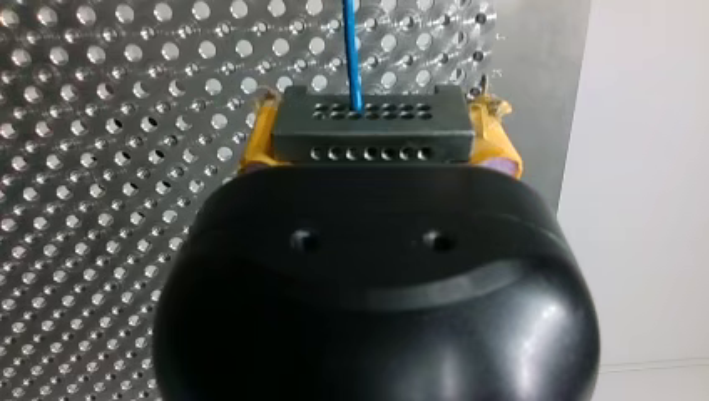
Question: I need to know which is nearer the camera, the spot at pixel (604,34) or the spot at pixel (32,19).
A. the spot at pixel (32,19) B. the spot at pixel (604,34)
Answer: A

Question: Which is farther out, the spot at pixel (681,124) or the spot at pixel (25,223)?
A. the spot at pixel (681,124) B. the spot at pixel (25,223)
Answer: A

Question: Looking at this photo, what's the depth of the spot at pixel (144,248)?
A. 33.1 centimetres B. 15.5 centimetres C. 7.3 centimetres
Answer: A

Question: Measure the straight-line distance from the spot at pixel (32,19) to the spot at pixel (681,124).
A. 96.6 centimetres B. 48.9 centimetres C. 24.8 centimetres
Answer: A

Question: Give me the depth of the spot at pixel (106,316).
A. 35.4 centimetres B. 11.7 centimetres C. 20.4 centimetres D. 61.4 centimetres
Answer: A

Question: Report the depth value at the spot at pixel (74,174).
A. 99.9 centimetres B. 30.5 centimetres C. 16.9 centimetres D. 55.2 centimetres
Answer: B

